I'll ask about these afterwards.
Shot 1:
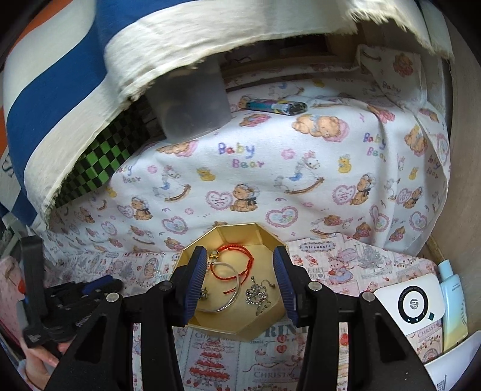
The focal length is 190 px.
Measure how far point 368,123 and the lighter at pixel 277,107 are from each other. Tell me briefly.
~88 mm
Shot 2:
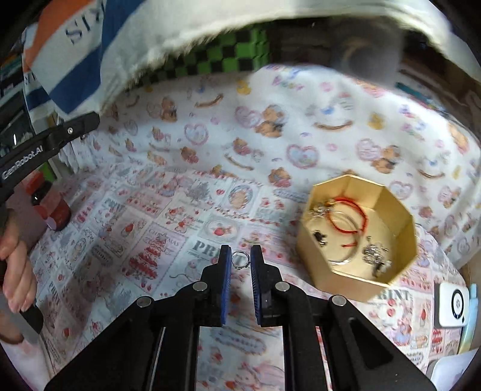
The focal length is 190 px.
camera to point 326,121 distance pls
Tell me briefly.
Close to 152 mm.
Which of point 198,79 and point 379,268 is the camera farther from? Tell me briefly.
Point 198,79 is deeper.
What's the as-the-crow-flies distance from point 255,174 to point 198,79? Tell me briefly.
Around 138 mm.
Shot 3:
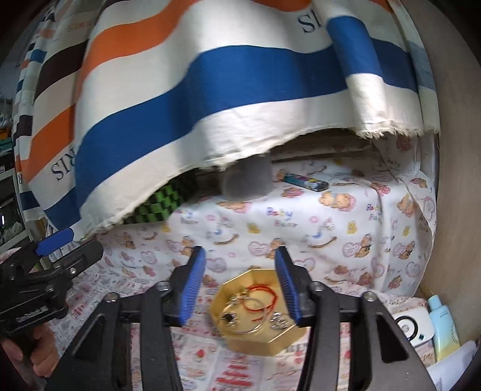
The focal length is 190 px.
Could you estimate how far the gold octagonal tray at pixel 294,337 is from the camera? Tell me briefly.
I'd estimate 162 mm.
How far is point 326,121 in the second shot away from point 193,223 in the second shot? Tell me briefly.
Around 177 mm.
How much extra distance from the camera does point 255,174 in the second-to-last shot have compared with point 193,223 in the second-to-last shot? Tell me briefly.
I'd say 36 mm.
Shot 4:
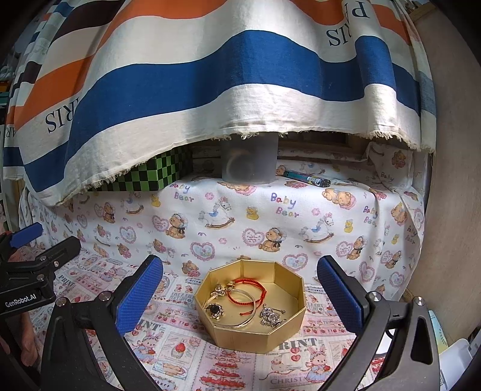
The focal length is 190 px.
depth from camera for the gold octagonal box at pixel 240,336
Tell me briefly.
Around 135 mm.
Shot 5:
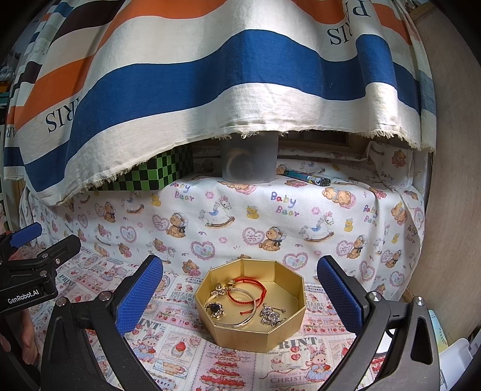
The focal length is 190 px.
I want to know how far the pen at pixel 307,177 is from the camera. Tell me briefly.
246 mm.
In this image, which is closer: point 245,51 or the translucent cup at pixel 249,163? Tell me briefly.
Closer: point 245,51
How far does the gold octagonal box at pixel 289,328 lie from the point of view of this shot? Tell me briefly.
Its depth is about 149 mm.
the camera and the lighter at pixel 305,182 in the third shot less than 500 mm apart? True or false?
True
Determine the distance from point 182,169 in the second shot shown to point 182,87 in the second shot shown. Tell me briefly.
approx 128 mm
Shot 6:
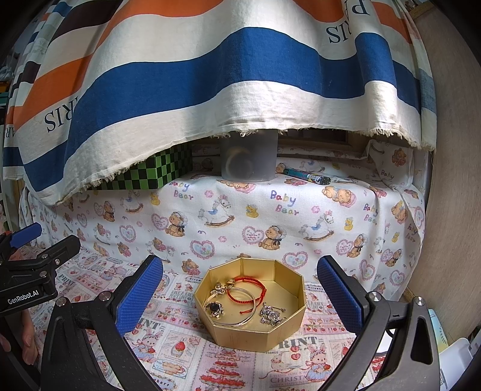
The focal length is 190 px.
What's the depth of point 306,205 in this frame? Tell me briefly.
Its depth is about 213 mm.
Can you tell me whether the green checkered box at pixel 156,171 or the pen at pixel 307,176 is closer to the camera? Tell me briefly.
The green checkered box is in front.
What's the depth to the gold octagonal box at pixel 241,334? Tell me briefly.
Approximately 135 mm.
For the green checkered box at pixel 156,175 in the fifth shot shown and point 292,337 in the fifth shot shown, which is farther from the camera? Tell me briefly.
The green checkered box at pixel 156,175 in the fifth shot shown, by depth.
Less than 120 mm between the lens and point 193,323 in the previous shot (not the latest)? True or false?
False
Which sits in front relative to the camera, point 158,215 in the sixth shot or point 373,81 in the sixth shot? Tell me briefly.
Point 373,81 in the sixth shot is nearer.
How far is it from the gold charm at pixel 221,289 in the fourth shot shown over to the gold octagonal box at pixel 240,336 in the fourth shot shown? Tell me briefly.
About 100 mm.
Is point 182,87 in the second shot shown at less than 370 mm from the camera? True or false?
True
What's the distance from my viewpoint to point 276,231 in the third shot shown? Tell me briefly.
Roughly 232 mm from the viewpoint.
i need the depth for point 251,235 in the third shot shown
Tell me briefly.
I'd estimate 247 mm.
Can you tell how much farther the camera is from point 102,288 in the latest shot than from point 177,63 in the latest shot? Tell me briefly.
Point 102,288 in the latest shot is farther by 33 mm.
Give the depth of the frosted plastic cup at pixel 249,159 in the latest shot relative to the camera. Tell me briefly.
Estimated at 231 mm.
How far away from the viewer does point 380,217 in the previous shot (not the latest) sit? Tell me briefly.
Roughly 199 mm.
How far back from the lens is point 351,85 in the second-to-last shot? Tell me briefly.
Roughly 185 mm from the viewpoint.
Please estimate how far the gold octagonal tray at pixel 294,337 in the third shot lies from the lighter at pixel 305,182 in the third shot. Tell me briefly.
~199 mm
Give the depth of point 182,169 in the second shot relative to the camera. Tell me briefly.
Its depth is about 270 mm.
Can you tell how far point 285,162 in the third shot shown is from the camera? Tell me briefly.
The depth is 313 mm.
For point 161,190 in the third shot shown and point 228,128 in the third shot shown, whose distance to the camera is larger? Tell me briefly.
Point 161,190 in the third shot shown, I'd say.
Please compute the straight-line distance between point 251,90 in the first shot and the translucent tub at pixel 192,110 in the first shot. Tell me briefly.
It's about 105 mm.
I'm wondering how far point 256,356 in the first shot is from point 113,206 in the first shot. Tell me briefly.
The distance is about 249 mm.
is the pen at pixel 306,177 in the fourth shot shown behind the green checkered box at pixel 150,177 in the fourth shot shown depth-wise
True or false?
True
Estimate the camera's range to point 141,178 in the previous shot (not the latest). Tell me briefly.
209 mm, roughly.
